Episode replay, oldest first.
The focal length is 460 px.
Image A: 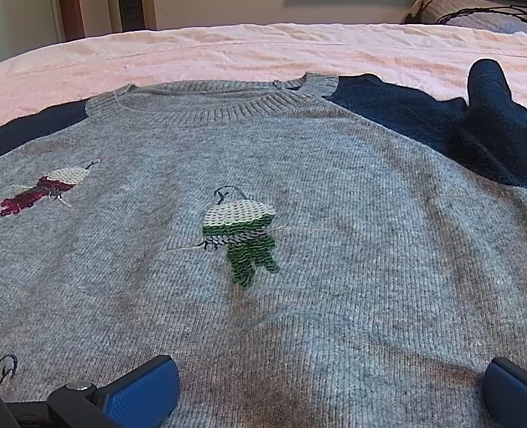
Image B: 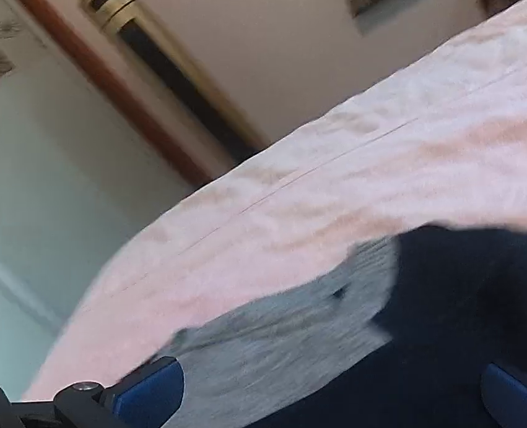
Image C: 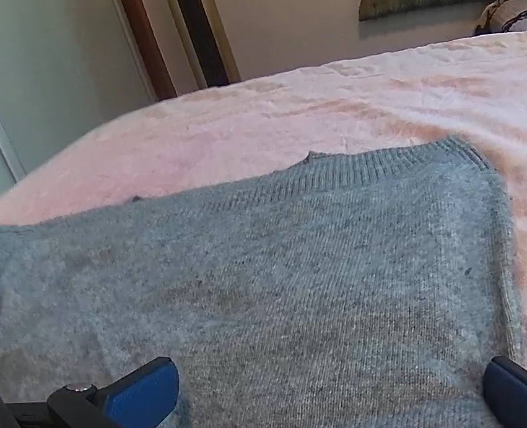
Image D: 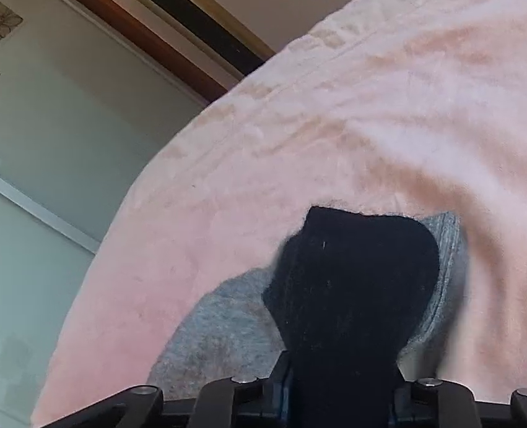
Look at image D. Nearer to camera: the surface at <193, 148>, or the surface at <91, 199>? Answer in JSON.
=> {"answer": "surface at <193, 148>"}
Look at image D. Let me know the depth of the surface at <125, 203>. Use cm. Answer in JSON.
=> {"answer_cm": 83.9}
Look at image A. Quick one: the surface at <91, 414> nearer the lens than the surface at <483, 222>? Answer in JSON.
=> {"answer": true}
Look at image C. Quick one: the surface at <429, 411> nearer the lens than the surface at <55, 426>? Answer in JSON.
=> {"answer": false}
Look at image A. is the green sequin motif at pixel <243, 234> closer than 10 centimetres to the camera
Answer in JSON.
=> {"answer": false}
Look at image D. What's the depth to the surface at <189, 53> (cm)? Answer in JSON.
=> {"answer_cm": 152.1}
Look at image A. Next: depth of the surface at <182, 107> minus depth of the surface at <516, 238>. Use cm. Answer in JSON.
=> {"answer_cm": 17.4}
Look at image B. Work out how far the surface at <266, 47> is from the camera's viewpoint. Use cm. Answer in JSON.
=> {"answer_cm": 127.6}
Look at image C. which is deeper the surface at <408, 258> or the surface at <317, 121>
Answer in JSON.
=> {"answer": "surface at <317, 121>"}
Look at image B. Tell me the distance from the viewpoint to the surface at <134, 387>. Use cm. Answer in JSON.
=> {"answer_cm": 10.4}
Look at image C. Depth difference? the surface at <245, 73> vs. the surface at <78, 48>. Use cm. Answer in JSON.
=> {"answer_cm": 25.4}
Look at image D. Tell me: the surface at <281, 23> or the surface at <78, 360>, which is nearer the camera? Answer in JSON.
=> {"answer": "surface at <78, 360>"}
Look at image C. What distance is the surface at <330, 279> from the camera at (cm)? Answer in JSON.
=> {"answer_cm": 18.3}
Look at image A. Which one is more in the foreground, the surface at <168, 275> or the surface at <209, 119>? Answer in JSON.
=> {"answer": "surface at <168, 275>"}
